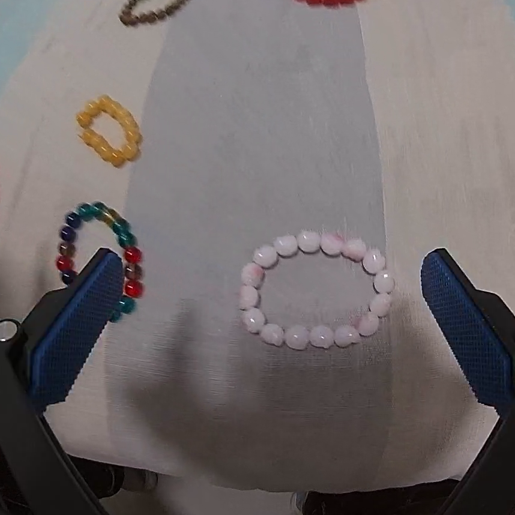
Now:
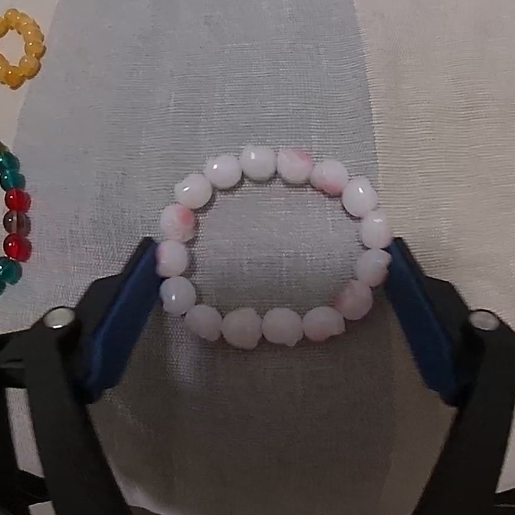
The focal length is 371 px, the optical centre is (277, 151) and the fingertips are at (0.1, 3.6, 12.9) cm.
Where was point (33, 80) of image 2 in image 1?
[134, 162]
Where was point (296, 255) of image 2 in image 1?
[331, 295]
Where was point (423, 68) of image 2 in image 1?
[421, 170]
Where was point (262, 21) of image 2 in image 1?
[309, 132]
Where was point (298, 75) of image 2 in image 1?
[334, 178]
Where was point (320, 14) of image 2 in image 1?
[350, 127]
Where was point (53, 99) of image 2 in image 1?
[155, 181]
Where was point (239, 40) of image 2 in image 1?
[293, 148]
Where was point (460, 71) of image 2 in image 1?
[448, 172]
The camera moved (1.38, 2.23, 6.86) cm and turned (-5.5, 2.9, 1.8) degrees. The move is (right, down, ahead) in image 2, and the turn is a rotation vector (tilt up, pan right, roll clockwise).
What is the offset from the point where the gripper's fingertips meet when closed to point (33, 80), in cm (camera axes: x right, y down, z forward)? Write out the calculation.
Same point in image 1: (134, 162)
Lens distortion: too large to triangulate
Estimated depth ≈ 14.1 cm
Right of the camera ≈ -11.2 cm
Down from the camera ≈ -3.3 cm
Offset = (right, down, depth) - fingertips = (-11.2, -3.3, 14.1) - (0.1, 3.6, 12.9) = (-11.3, -6.9, 1.2) cm
Between the fingers? no
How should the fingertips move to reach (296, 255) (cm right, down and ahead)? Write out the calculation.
Same point in image 1: (331, 295)
Lens distortion: too large to triangulate
Estimated depth ≈ 11.1 cm
Right of the camera = (x - centre x) * depth / focal length = (296 - 277) * 11.1 / 371 = 0.6 cm
Down from the camera = (y - centre y) * depth / focal length = (255 - 151) * 11.1 / 371 = 3.1 cm
Offset = (right, down, depth) - fingertips = (0.6, 3.1, 11.1) - (0.1, 3.6, 12.9) = (0.5, -0.5, -1.8) cm
Between the fingers? yes
